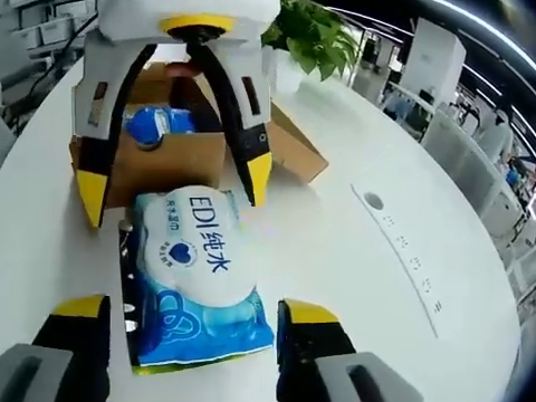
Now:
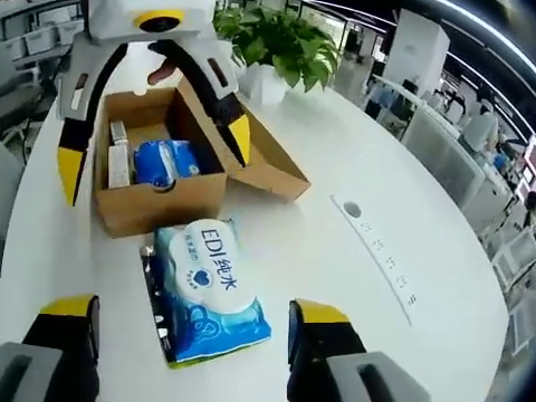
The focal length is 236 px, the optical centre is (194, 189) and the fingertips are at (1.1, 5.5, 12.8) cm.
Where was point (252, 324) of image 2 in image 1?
[248, 325]
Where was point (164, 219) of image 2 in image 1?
[148, 183]
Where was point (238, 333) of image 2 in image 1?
[228, 336]
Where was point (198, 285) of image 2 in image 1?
[174, 261]
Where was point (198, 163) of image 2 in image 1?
[197, 129]
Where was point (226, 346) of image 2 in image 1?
[209, 353]
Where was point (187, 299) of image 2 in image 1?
[157, 281]
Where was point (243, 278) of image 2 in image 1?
[240, 260]
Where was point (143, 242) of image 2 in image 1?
[123, 215]
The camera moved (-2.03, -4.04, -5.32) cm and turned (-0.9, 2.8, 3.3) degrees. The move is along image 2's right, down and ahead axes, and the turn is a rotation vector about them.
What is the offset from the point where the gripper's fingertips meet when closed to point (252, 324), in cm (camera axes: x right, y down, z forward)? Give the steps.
In image 1: (248, 325)
Lens distortion: too large to triangulate
Estimated depth ~ 18.6 cm
Right of the camera ~ 5.4 cm
Down from the camera ~ 12.3 cm
From the fingertips = (right, down, depth) - fingertips = (5.4, 12.3, 18.6) - (1.1, 5.5, 12.8) = (4.3, 6.8, 5.8) cm
Would the fingertips close on that exact spot? no
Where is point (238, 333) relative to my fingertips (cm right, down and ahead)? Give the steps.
In image 1: (228, 336)
Lens distortion: too large to triangulate
Estimated depth ~ 18.3 cm
Right of the camera ~ 4.0 cm
Down from the camera ~ 13.1 cm
From the fingertips = (right, down, depth) - fingertips = (4.0, 13.1, 18.3) - (1.1, 5.5, 12.8) = (2.9, 7.6, 5.5) cm
Would the fingertips close on that exact spot? no
